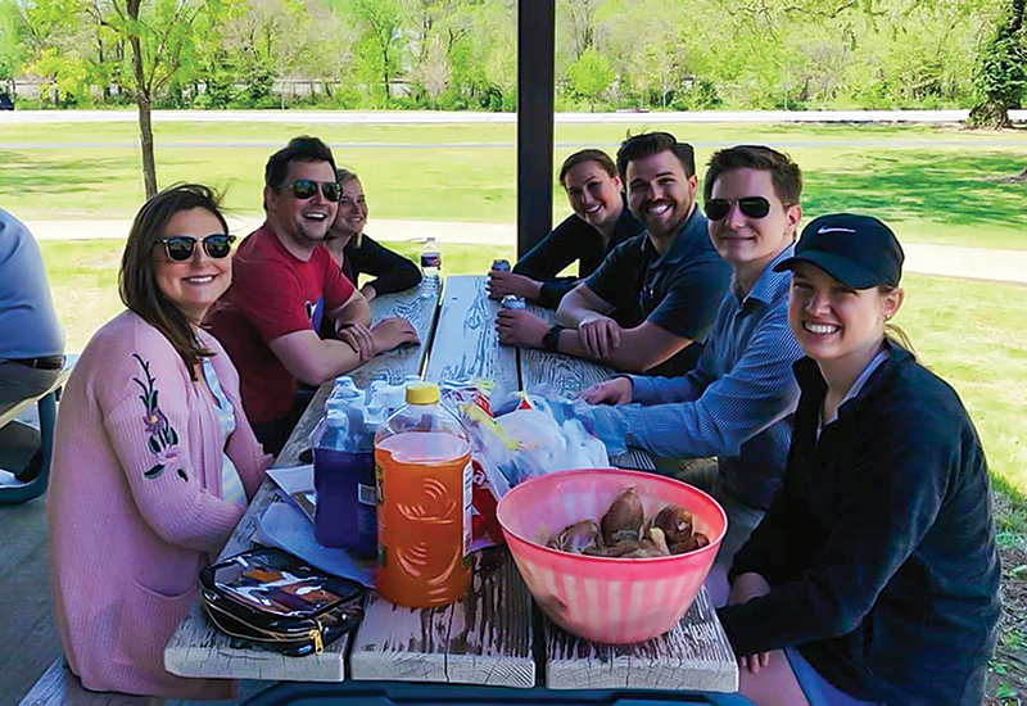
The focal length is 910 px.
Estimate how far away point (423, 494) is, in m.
1.150
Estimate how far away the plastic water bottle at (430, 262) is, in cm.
403.5
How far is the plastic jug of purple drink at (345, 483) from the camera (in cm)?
129.0
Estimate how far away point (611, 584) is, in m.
1.077
